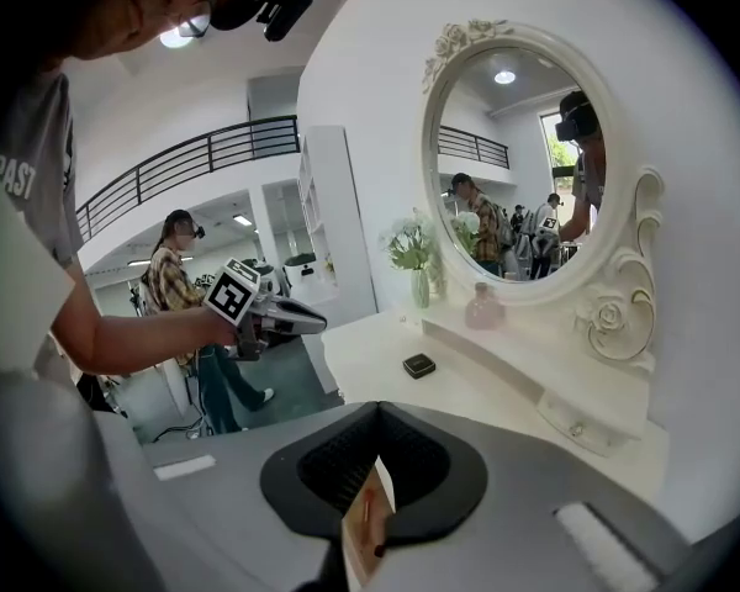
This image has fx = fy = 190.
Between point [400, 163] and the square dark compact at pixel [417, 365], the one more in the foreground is the square dark compact at pixel [417, 365].
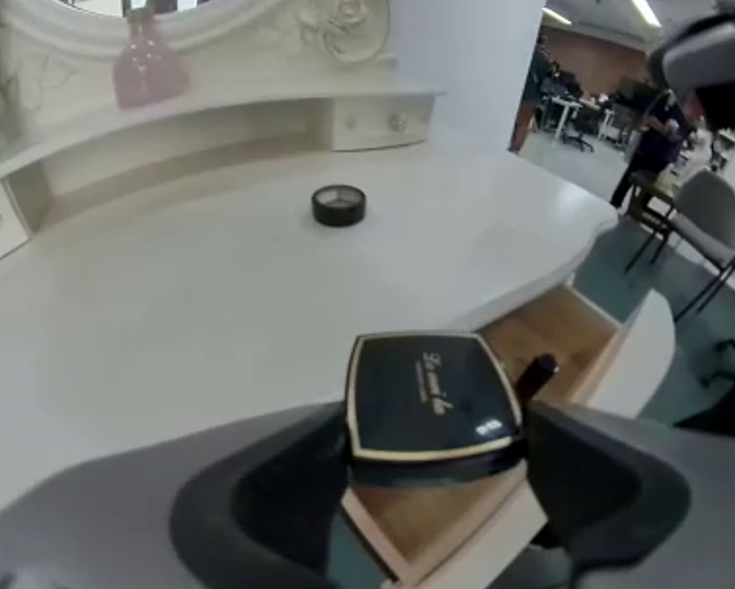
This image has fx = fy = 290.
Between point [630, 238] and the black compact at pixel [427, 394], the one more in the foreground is the black compact at pixel [427, 394].
